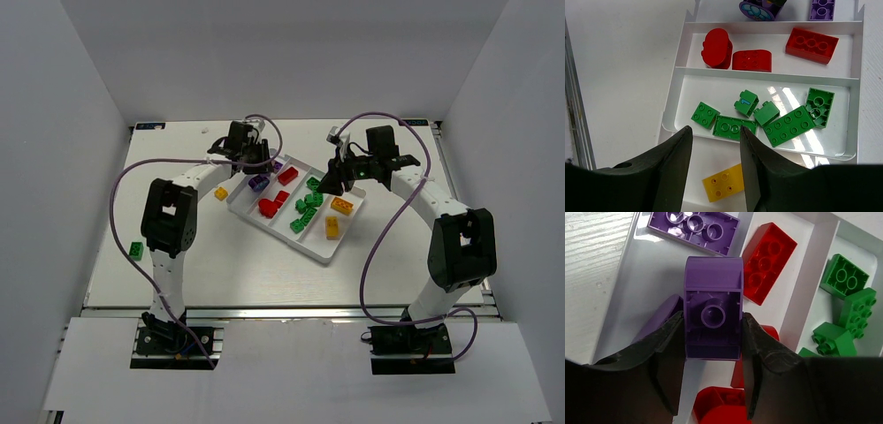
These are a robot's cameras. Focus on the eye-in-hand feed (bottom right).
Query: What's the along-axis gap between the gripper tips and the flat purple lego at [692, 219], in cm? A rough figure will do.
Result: Roughly 7 centimetres.
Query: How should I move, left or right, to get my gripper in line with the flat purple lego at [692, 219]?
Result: Should be left.
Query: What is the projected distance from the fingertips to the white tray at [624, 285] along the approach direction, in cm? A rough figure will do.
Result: Roughly 4 centimetres.
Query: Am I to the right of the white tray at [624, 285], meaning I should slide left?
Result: yes
